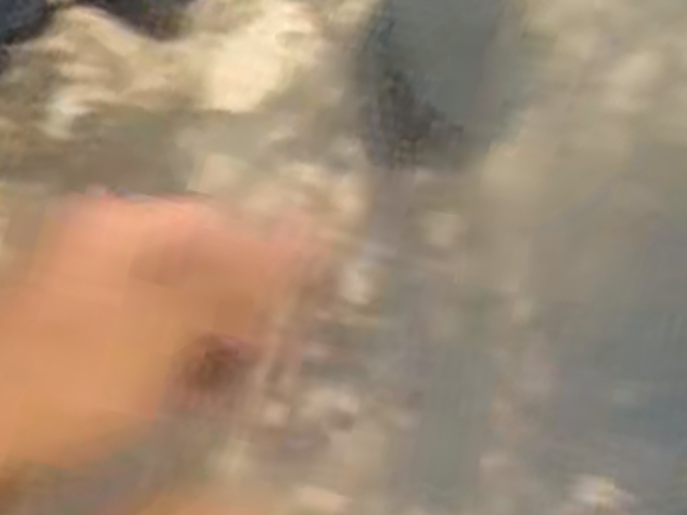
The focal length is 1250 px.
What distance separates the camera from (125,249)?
1.148ft

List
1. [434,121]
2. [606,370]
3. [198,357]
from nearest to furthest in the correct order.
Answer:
1. [198,357]
2. [606,370]
3. [434,121]

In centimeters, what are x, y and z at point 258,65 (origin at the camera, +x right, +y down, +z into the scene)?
(-4.9, -11.1, 71.5)

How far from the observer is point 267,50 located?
722 millimetres

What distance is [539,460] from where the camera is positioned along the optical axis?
59.5 centimetres

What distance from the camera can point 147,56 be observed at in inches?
27.96

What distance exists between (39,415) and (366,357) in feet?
0.931

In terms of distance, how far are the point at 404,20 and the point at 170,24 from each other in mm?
138

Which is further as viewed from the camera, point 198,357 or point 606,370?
point 606,370

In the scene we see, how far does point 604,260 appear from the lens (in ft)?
2.161

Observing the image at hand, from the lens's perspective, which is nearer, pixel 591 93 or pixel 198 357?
pixel 198 357

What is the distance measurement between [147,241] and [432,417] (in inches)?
11.13

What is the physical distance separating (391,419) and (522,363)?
0.074 meters

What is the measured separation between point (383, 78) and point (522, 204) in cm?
11.3

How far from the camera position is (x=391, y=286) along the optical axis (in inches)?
25.25

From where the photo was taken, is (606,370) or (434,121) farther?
(434,121)

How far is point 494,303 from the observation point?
2.101ft

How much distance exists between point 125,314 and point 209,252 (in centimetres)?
2.9

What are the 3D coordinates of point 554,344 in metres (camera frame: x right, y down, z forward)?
(0.106, 0.043, 0.630)

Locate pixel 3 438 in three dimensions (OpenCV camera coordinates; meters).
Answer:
(-0.094, 0.050, 0.339)

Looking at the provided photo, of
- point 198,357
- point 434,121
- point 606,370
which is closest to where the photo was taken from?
point 198,357

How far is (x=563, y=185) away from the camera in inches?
26.86

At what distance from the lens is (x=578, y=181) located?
0.684m
